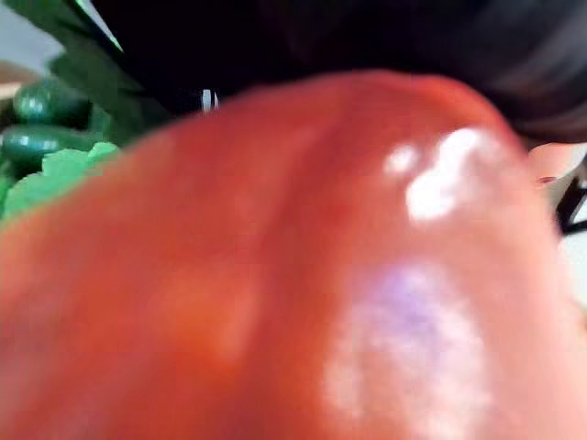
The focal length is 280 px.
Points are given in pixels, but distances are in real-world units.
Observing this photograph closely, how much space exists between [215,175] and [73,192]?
0.032 meters

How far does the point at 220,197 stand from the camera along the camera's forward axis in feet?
0.190

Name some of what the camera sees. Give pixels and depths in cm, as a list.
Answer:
- carrot [276,276]: 5.1 cm

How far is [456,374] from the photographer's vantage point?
0.057 m

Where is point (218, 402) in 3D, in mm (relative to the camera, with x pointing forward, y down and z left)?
(40, 25, 12)

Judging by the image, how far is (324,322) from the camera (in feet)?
0.152

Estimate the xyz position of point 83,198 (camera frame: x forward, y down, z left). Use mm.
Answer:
(60, -7, 47)

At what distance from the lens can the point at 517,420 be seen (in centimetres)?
6.0

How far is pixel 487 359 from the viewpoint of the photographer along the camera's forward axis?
0.157ft

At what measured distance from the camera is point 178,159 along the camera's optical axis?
2.47 inches

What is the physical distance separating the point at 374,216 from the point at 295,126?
0.087 ft

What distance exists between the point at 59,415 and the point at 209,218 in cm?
3.6

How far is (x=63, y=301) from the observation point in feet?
0.160

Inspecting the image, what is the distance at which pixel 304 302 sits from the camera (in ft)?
0.157

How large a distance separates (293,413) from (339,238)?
2.9cm

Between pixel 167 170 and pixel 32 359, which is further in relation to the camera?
pixel 167 170
